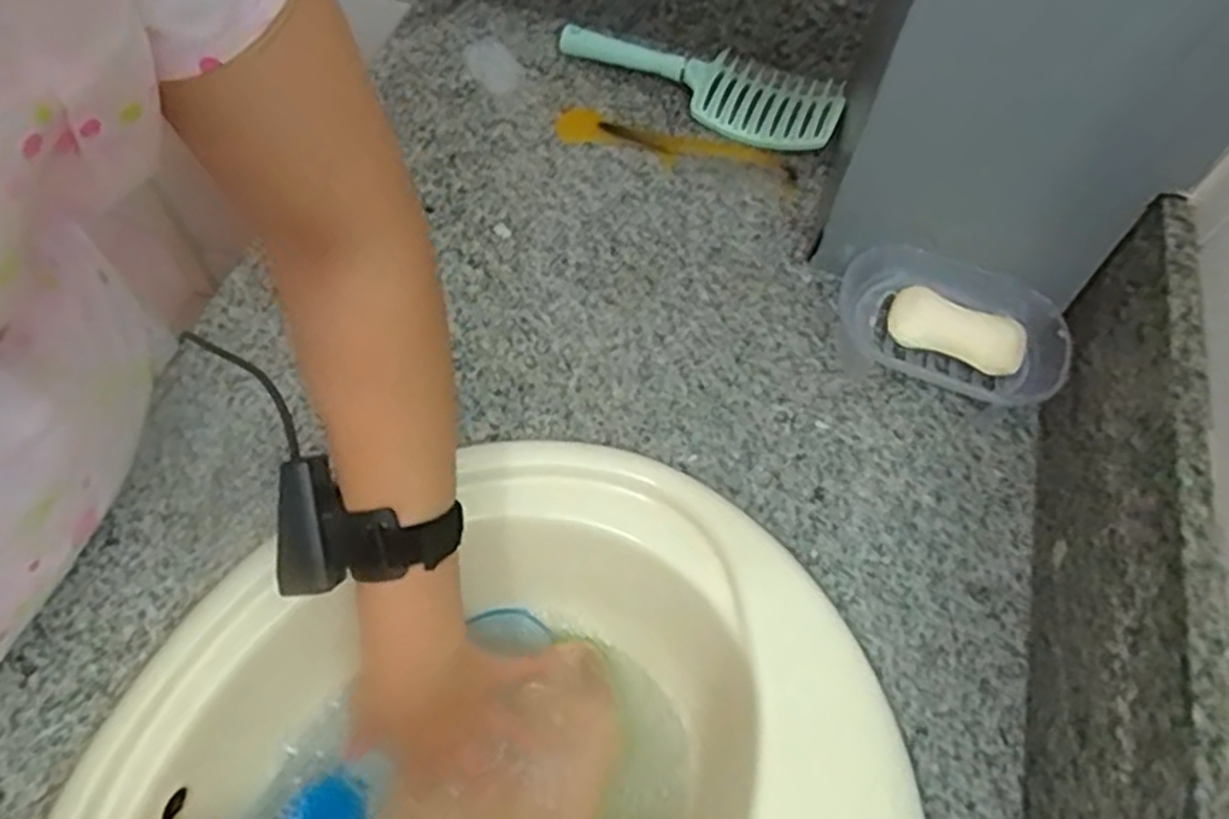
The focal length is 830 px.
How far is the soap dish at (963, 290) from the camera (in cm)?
59.2
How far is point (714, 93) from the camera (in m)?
0.71
